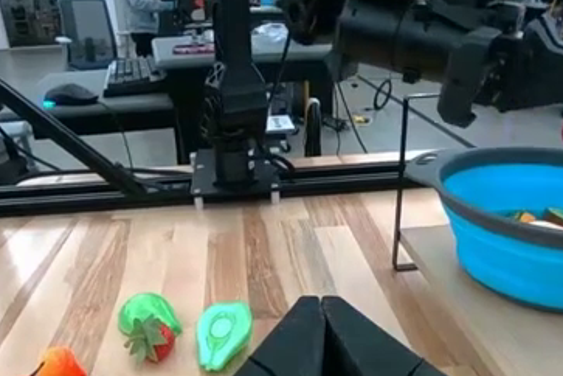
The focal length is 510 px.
Does the strawberry located at (151, 344) measure less than 2 in from side to side? Write 1 for yes and 0 for no.
Answer: 1
Tell me how far it is between the strawberry located at (151, 344) and the green fruit located at (146, 305).
Answer: 2.0 in.
What depth would a depth sensor at the camera report for the green fruit located at (146, 305)?
Answer: 17.6 in.
